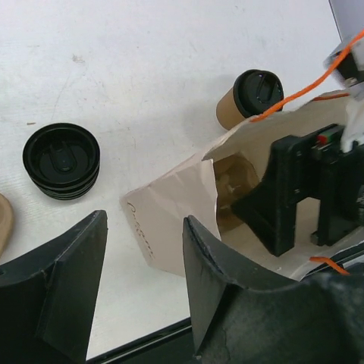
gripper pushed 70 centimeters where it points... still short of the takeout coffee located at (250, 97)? no
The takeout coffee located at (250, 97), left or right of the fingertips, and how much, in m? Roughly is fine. 0.14 meters right
